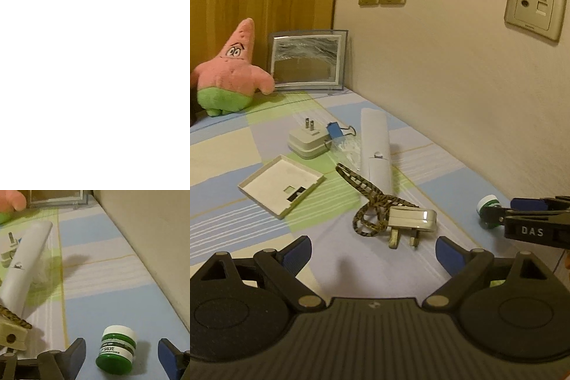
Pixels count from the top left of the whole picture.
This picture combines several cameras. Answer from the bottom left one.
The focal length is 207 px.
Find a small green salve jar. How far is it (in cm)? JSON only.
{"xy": [118, 350], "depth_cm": 15.4}
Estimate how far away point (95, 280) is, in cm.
27.4
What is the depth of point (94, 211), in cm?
49.4
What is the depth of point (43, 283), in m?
0.273
